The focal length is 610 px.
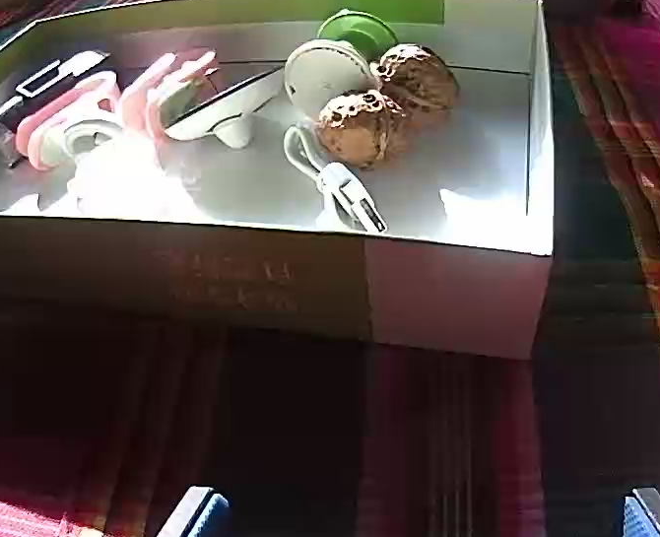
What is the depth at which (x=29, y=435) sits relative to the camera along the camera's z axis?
0.464ft

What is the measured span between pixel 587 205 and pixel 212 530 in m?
0.143

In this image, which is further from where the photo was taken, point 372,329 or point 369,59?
point 369,59

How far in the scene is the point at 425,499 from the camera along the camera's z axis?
119 millimetres

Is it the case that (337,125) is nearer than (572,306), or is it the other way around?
(572,306)

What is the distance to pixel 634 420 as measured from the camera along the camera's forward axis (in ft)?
0.406

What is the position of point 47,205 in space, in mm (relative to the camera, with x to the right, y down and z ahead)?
(-104, -25, 206)

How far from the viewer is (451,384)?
13.7 centimetres

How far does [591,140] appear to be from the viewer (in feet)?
0.660

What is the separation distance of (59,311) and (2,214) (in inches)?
1.48

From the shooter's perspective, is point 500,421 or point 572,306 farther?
point 572,306

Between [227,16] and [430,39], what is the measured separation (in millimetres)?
88

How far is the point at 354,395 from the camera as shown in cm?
13.9

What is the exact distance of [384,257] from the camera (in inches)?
4.93

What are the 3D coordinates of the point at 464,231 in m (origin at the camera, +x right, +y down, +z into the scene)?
(0.038, -0.011, 0.170)

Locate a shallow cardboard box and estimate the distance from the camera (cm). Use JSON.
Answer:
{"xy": [225, 271], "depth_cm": 14.0}

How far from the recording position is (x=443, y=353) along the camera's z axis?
0.144 m

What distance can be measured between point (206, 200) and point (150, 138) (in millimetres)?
53

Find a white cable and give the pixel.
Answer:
(338, 187)
